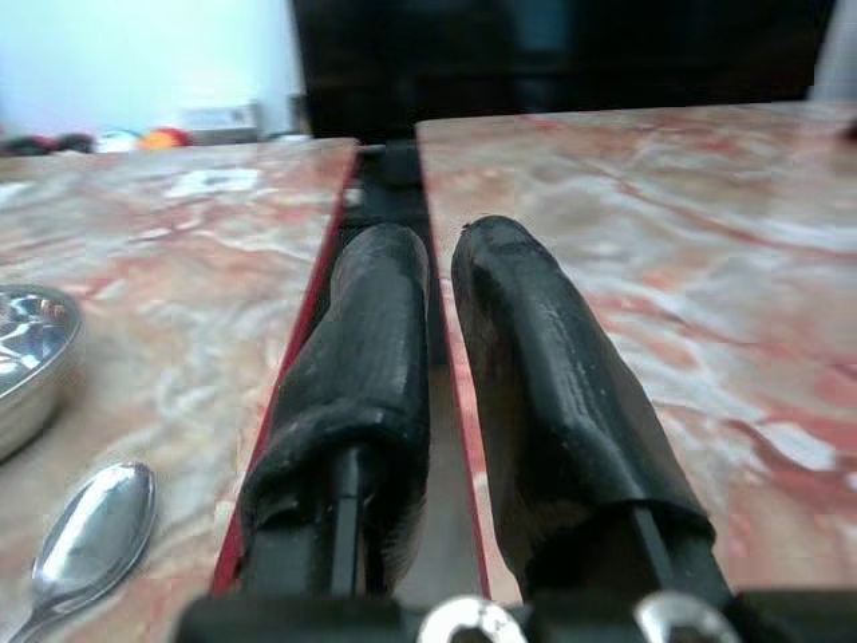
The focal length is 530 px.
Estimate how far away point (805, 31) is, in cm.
101.9
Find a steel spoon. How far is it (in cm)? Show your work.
Pixel: (94, 545)
Endpoints: (49, 535), (118, 581)
Size in pixels = sqrt((118 - 49)**2 + (581 - 535)**2) = 83 px
Actual size ~ 3.0 cm
Depth = focal length * actual size / size in pixels = 530 * 3.0 / 83 = 19.2 cm
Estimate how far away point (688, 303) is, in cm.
32.5
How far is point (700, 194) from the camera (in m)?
0.482
